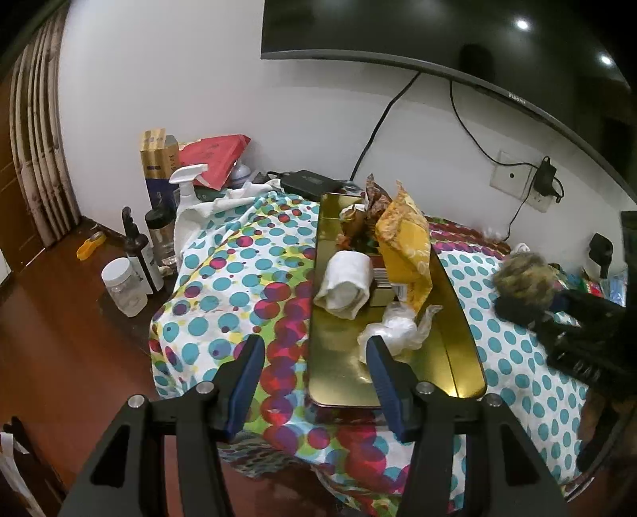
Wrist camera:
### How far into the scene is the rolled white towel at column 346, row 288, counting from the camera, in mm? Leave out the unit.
233

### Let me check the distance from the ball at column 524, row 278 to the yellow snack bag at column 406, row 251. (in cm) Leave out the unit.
10.3

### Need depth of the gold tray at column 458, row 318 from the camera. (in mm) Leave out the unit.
220

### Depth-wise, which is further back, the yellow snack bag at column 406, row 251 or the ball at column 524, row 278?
yellow snack bag

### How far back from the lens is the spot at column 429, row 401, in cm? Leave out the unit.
6.7

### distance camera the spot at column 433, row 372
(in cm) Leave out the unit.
22.0

